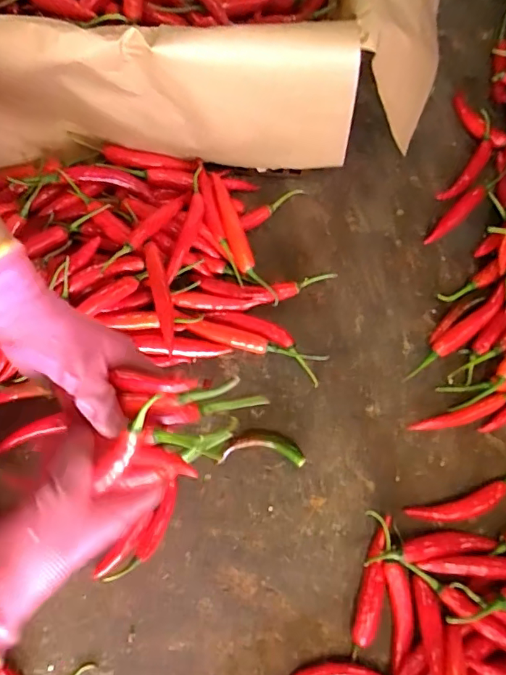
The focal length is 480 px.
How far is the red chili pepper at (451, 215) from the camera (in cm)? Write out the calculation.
Opposite edges: (483, 186), (426, 245)
Actual size ≈ 10.0 cm
Apparent size = √((483 - 426)² + (245 - 186)²) = 82 px
Depth = focal length × actual size / apparent size = 480 × 10.0 / 82 = 58.5 cm
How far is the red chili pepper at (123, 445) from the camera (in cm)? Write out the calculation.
Opposite edges: (159, 396), (95, 475)
Actual size ≈ 7.2 cm
Apparent size = √((159 - 95)² + (475 - 396)²) = 102 px
Depth = focal length × actual size / apparent size = 480 × 7.2 / 102 = 33.9 cm
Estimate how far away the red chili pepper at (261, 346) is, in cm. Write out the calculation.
Opposite edges: (194, 321), (318, 360)
Actual size ≈ 14.4 cm
Apparent size = √((318 - 194)² + (360 - 321)²) = 130 px
Depth = focal length × actual size / apparent size = 480 × 14.4 / 130 = 53.2 cm
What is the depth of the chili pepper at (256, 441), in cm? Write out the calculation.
Opposite edges: (221, 453), (305, 458)
Actual size ≈ 8.7 cm
Apparent size = √((305 - 221)² + (458 - 453)²) = 84 px
Depth = focal length × actual size / apparent size = 480 × 8.7 / 84 = 49.7 cm
